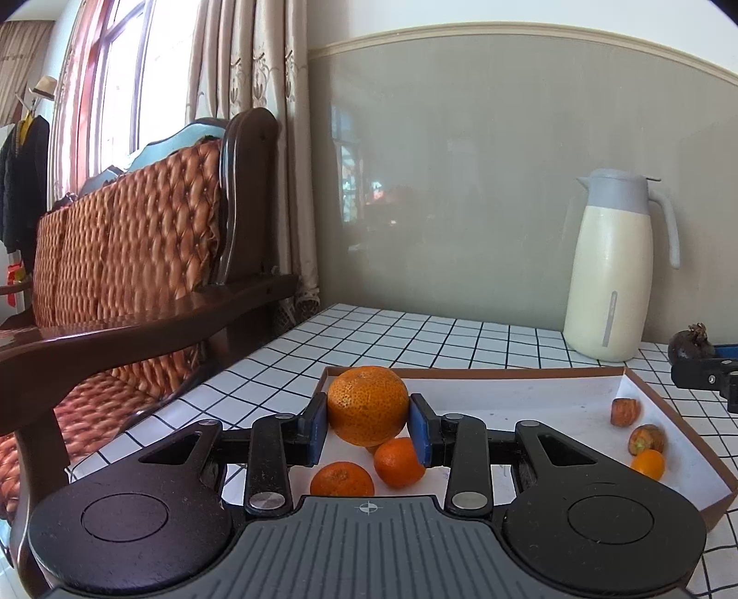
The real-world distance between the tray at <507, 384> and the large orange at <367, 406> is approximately 23 centimetres.
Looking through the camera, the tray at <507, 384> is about 32 centimetres away.
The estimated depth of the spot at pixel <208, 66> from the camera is 58 centimetres.
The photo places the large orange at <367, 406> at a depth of 14 centimetres.
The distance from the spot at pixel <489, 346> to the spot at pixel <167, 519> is 49 centimetres.
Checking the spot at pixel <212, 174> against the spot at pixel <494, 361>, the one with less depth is the spot at pixel <494, 361>.
